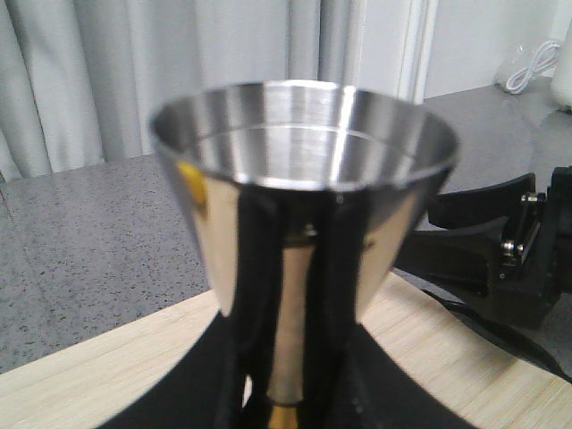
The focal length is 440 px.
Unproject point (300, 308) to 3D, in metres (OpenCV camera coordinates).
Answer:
(0.002, 0.017, 0.066)

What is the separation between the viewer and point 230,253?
0.063m

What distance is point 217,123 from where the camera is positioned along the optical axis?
3.89 inches

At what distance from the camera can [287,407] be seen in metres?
0.080

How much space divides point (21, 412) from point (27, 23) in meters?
0.414

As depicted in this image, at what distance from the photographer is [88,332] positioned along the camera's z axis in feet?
0.960

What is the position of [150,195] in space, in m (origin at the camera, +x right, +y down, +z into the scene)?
(-0.148, -0.001, 0.480)

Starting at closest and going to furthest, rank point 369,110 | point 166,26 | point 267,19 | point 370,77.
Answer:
point 369,110
point 166,26
point 267,19
point 370,77

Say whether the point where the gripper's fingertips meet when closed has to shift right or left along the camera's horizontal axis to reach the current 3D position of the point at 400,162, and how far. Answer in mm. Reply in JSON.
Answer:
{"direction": "right", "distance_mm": 26}

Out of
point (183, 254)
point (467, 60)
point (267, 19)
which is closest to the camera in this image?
point (183, 254)

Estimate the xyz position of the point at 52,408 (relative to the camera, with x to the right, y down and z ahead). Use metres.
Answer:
(-0.116, 0.105, 0.220)

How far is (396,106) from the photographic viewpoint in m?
0.100

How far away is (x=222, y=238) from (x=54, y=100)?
52.6 cm

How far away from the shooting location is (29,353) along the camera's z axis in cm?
27.5

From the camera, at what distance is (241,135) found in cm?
10.5

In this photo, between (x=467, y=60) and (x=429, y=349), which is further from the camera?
(x=467, y=60)

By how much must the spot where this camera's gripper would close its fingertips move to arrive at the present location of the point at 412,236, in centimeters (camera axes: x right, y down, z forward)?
(7.5, -0.9, 14.5)

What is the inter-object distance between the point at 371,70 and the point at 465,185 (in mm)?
347

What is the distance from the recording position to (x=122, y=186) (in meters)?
0.497

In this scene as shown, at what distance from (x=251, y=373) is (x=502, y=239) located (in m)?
0.186

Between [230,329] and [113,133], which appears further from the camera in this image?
[113,133]

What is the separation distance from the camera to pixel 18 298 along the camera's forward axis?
1.057 ft

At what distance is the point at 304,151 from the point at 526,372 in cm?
21.6

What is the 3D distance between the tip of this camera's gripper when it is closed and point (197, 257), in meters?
0.268

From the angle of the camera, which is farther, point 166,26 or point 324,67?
point 324,67

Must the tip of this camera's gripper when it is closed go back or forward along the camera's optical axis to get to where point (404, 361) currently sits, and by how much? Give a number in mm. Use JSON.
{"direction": "forward", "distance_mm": 135}
